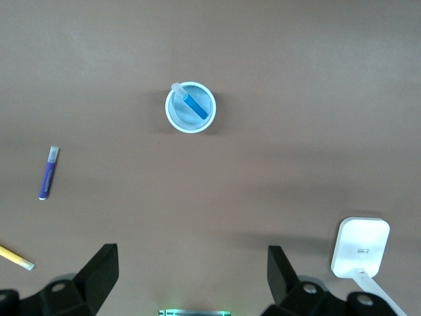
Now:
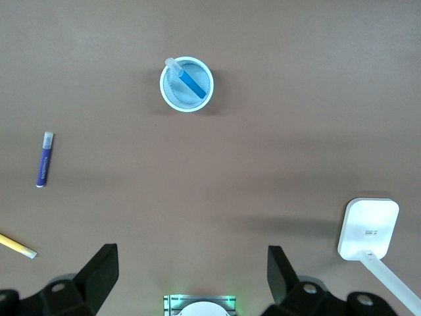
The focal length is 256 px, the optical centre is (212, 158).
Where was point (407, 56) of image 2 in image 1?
[396, 86]
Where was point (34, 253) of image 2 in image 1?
[32, 265]
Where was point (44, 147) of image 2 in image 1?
[49, 161]
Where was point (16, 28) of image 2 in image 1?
[30, 49]
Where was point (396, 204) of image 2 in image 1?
[387, 224]
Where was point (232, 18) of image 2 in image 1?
[234, 45]
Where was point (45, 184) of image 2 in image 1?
[47, 197]
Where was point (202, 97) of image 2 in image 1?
[204, 118]
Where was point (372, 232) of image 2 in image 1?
[364, 251]
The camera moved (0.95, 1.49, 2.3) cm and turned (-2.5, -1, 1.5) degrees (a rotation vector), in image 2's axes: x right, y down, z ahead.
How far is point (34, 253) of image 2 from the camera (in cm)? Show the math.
Same point in image 1: (32, 265)
Lens distortion: small
Without the rotation = (32, 265) rotated by (2.5, 1, -1.5) degrees = (44, 255)
Parallax in x = 44 - 34 = 10 px
Pixels from centre = 44 - 212 = -168 px
Depth = (focal length * move right - pixels from centre * move ahead) / parallax = (256 * 0.95 - (-168) * 2.3) / 10 = (243.2 - (-386.4)) / 10 = 629.6 / 10 = 63.0 cm
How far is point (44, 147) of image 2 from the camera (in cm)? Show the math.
Same point in image 1: (49, 161)
Lens distortion: small
Without the rotation = (49, 161) rotated by (2.5, 1, -1.5) degrees = (55, 154)
Parallax in x = 55 - 44 = 11 px
Pixels from centre = 55 - 212 = -157 px
Depth = (focal length * move right - pixels from centre * move ahead) / parallax = (256 * 0.95 - (-157) * 2.3) / 11 = (243.2 - (-361.1)) / 11 = 604.3 / 11 = 54.9 cm
